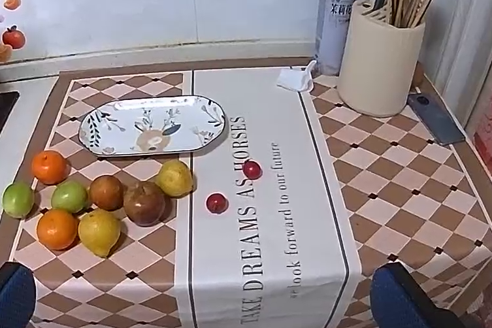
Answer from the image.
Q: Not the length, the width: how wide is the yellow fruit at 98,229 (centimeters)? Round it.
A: 6 cm.
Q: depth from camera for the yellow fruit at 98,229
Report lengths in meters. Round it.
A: 0.56 m.
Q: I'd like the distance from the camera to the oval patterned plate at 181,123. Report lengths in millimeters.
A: 779 mm.
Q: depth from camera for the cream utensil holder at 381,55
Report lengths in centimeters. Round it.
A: 68 cm.
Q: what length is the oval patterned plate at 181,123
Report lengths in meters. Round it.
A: 0.28 m.
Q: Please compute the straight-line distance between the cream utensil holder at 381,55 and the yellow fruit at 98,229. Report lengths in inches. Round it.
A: 22 in.
